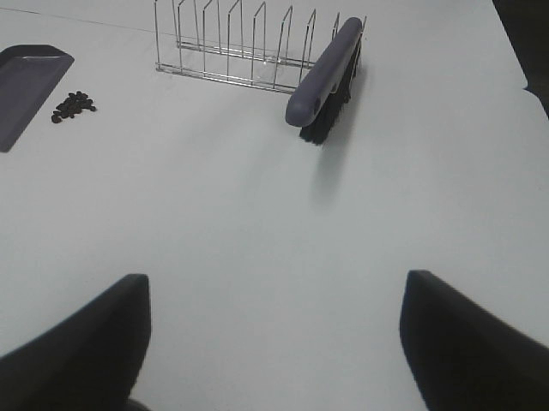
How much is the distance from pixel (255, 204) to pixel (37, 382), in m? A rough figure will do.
0.42 meters
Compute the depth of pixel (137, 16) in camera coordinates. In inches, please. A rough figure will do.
31 inches
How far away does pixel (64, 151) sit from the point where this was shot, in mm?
521 millimeters
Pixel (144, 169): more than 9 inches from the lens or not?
Yes
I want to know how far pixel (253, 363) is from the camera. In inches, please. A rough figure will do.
14 inches
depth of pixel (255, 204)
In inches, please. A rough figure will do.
19 inches
